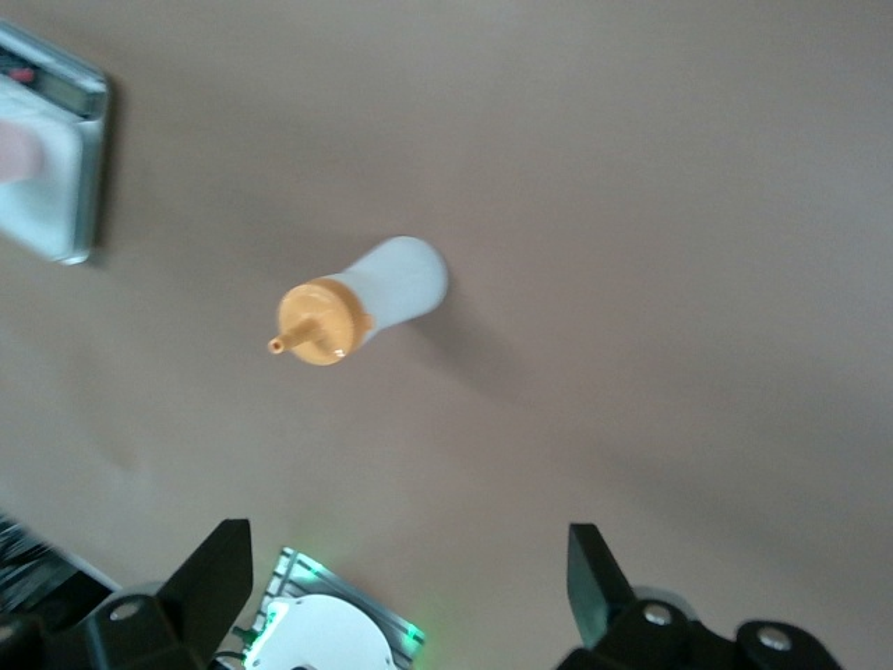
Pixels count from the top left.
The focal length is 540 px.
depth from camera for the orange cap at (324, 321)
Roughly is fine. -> approx. 33 cm
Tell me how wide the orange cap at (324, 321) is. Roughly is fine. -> approx. 6 cm
